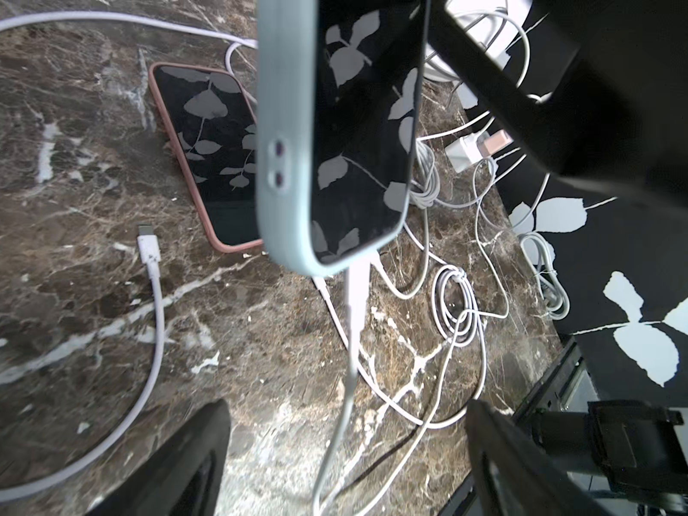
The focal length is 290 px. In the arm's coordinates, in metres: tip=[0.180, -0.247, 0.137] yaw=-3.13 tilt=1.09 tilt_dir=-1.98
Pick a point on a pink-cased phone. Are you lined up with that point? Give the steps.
Pink-cased phone: at (208, 156)
Spot straight below the gripper: (224, 411)
Gap right in the picture ≈ -0.046 m
Gap up in the picture ≈ 0.167 m
Picture right, in the arm's axes = (cos(yaw), sin(yaw)) = (cos(-3.13), sin(-3.13)) = (-1.000, -0.012)
Picture up, in the arm's axes = (-sin(yaw), cos(yaw)) = (0.012, -1.000)
Move = gap right · picture right + gap up · picture up = -0.046 · (-1.000, -0.012) + 0.167 · (0.012, -1.000) = (0.048, -0.166) m
Goal = tip + move = (0.180, -0.247) + (0.048, -0.166) = (0.228, -0.413) m
Length of the move = √(0.048² + (-0.166)²) = 0.173 m
Lined up (within 0.02 m)? 0.173 ≥ 0.02, so no
